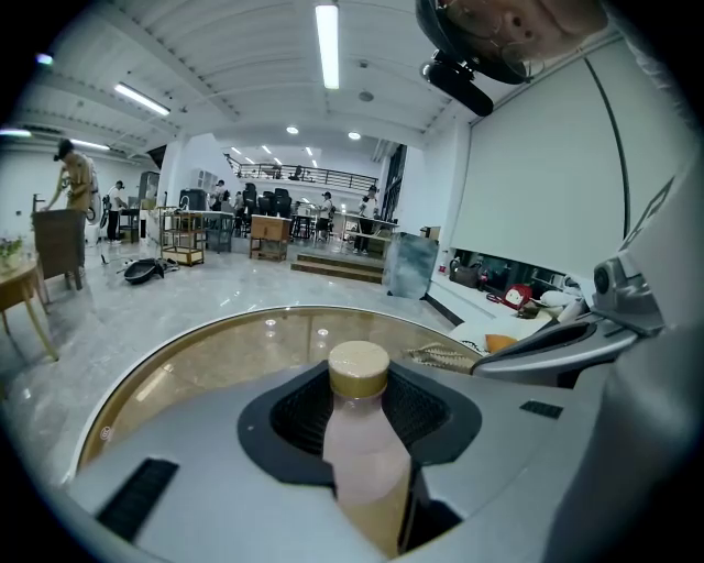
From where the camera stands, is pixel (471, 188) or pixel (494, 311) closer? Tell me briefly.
Should be pixel (494, 311).
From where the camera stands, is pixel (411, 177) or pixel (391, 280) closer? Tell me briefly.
Should be pixel (391, 280).
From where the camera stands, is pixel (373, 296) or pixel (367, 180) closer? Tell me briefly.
Should be pixel (373, 296).
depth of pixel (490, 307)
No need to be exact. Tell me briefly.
1.0 m or so.
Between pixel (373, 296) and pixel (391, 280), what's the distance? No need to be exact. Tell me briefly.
Around 0.3 m.
